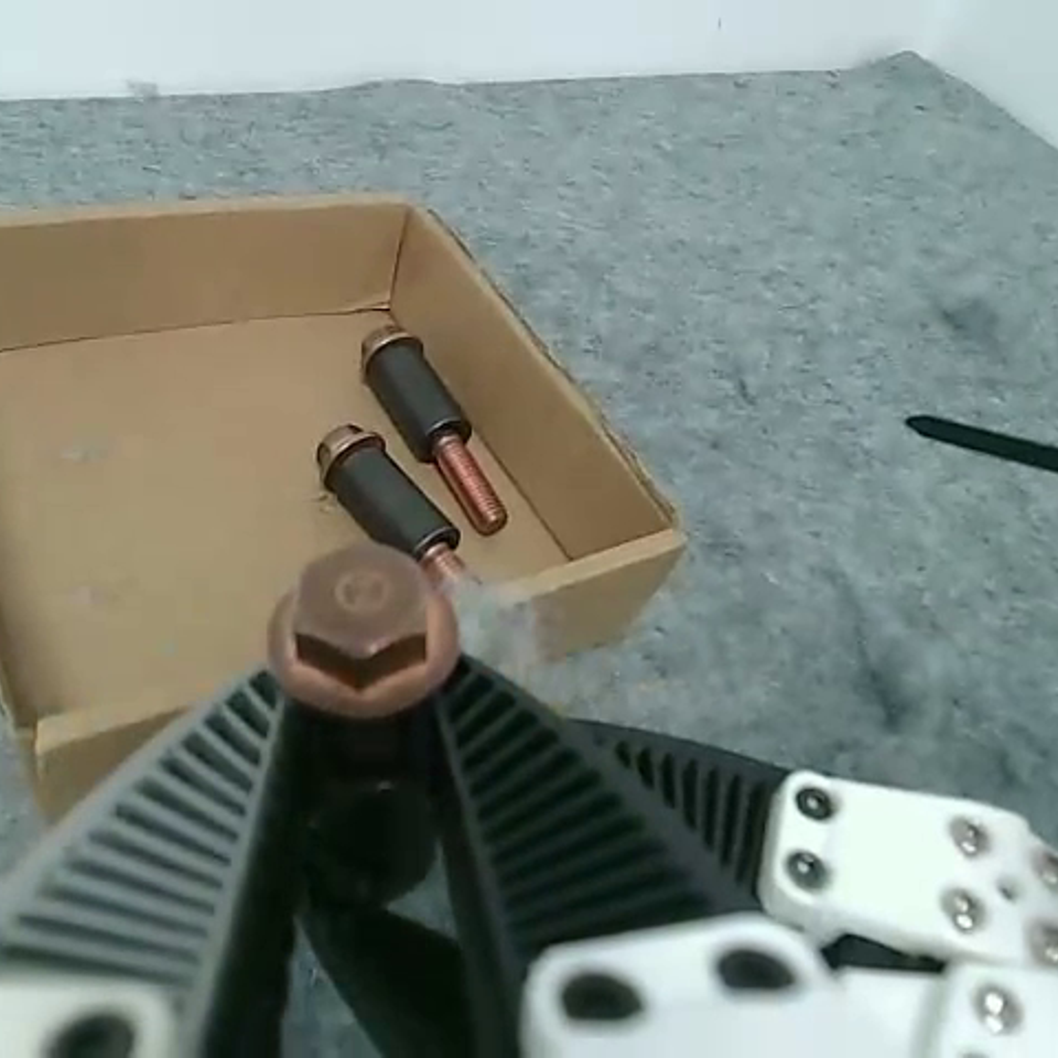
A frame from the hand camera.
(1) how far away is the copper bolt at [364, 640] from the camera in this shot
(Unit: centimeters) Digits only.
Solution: 10.3
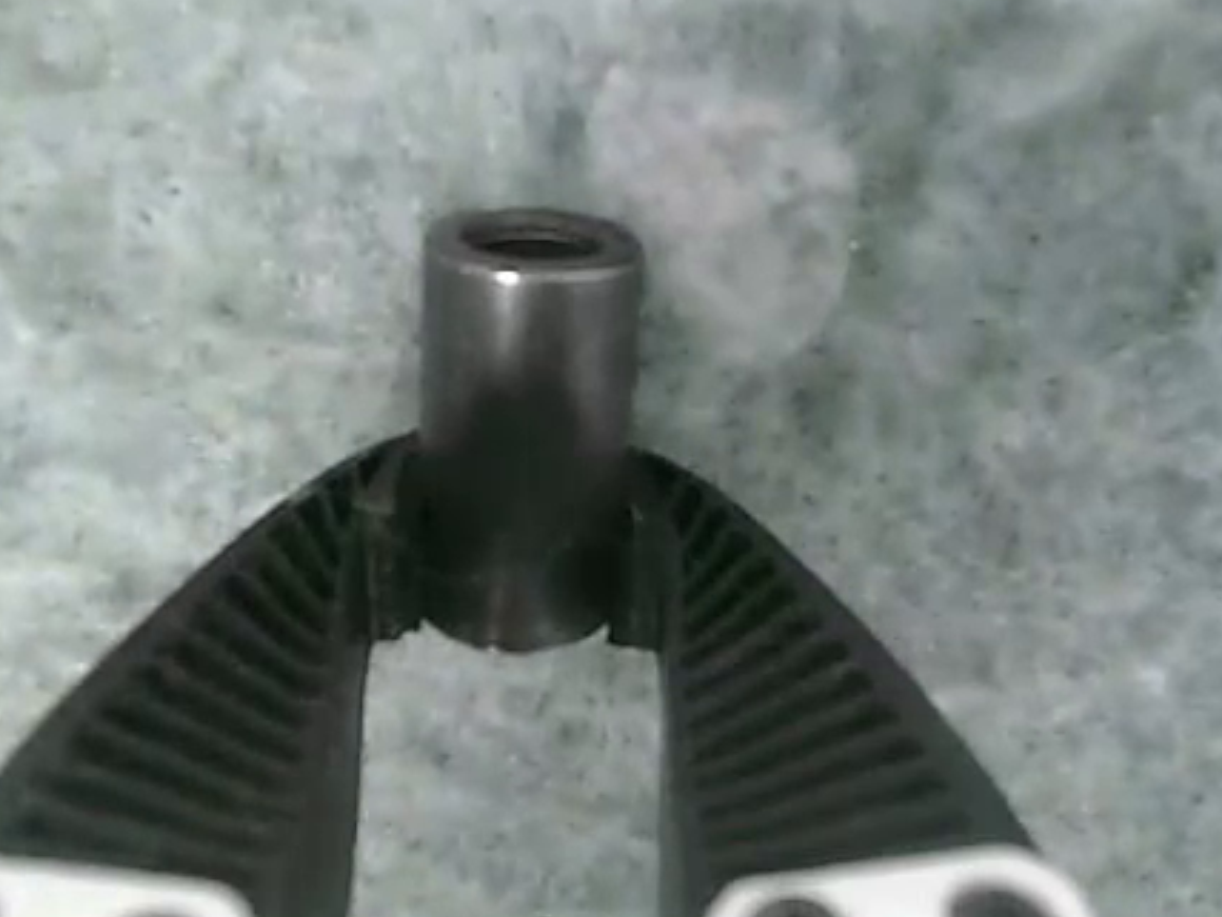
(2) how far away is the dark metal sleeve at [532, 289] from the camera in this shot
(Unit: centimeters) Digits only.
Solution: 10.8
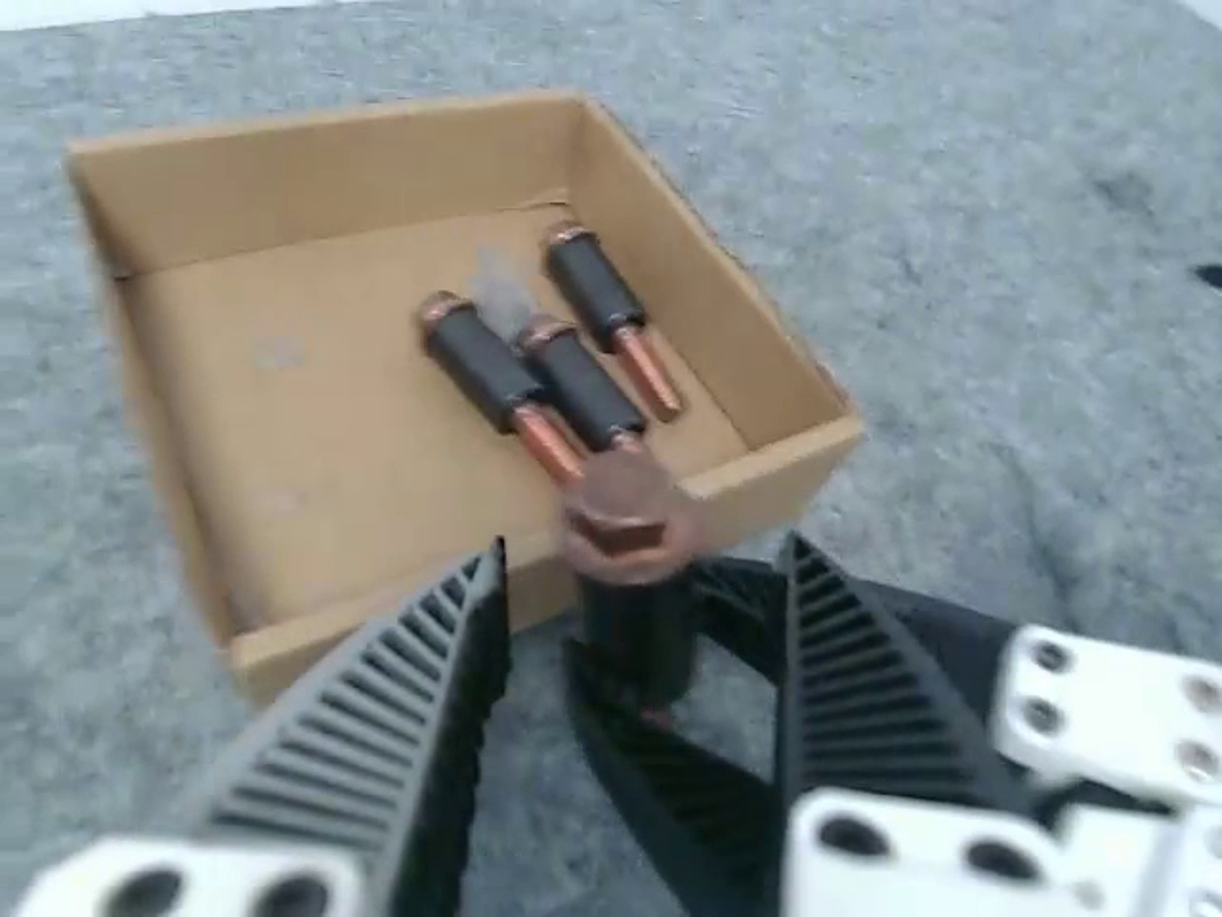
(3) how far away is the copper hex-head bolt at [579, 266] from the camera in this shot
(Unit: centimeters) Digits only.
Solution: 26.4
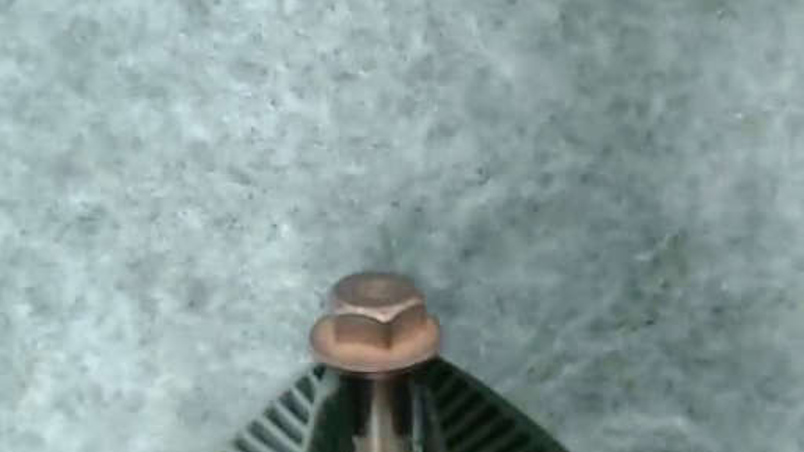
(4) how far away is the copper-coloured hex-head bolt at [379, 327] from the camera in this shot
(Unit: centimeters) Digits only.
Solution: 11.1
